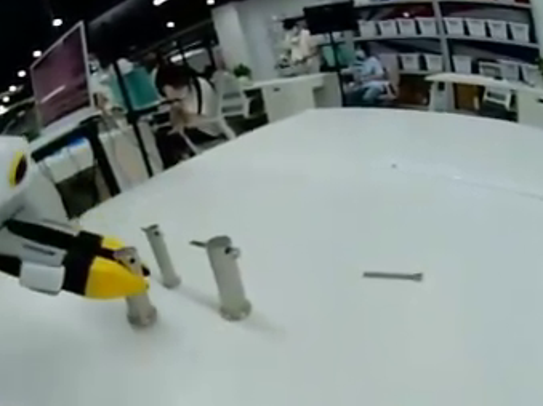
From the lens, the surface at (341, 298) is about 10.3 in away.
The surface at (124, 400) lies at a distance from the surface at (341, 400) of about 5.7 in.
In this photo, of the surface at (114, 330) and the surface at (341, 400), the one closer to the camera is the surface at (341, 400).
Between the surface at (124, 400) and the surface at (20, 74), the one that lies farther from the camera is the surface at (20, 74).
Out of the surface at (255, 117) and the surface at (391, 71), the one further from the camera is the surface at (391, 71).
As the crow flies, the surface at (255, 117) to the surface at (341, 298) is 148.2 in.
